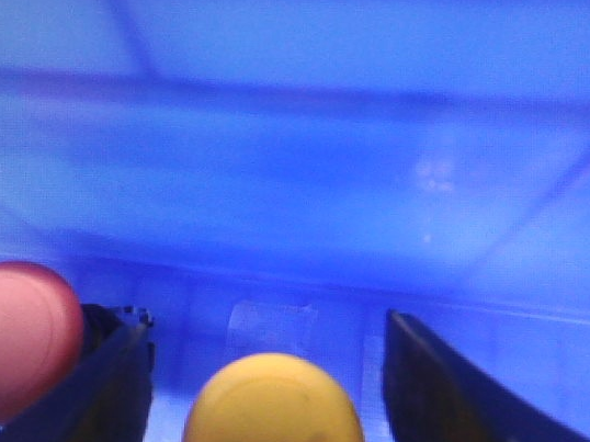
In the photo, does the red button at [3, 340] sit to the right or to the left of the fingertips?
left

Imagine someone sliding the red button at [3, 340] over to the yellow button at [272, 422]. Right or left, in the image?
right

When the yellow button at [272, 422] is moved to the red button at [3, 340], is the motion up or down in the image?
up

